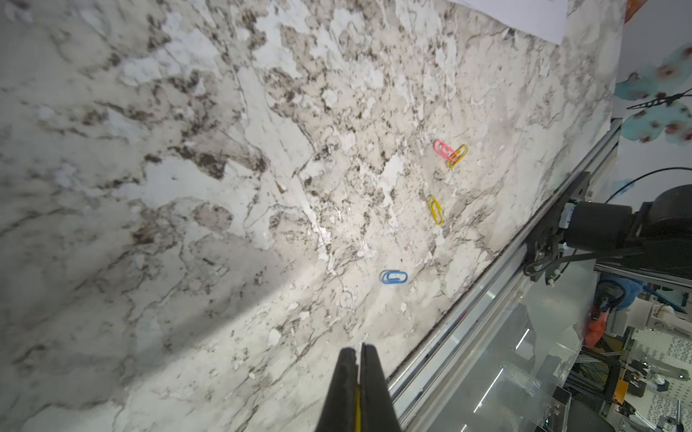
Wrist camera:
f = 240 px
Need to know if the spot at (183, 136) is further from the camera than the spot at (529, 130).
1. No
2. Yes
1
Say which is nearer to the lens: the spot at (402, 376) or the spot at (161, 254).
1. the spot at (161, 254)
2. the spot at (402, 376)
1
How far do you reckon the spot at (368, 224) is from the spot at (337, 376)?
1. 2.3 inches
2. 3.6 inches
2
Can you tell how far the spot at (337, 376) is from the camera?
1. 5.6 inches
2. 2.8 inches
2
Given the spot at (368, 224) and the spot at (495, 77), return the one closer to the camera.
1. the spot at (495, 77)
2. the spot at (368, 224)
2
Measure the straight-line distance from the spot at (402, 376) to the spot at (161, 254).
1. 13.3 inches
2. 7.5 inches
2
